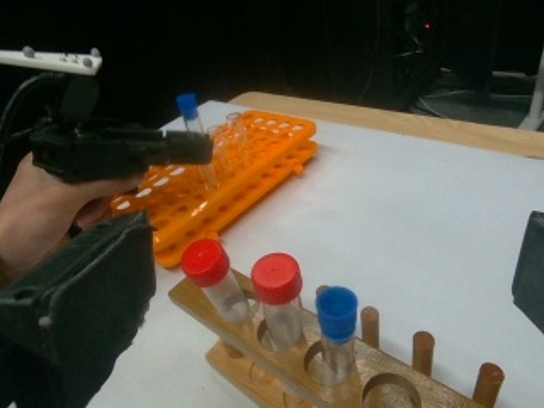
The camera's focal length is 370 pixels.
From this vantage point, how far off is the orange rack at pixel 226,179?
About 385mm from the camera.
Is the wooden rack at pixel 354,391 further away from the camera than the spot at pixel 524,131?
no
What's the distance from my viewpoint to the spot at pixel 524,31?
The depth is 1610mm.
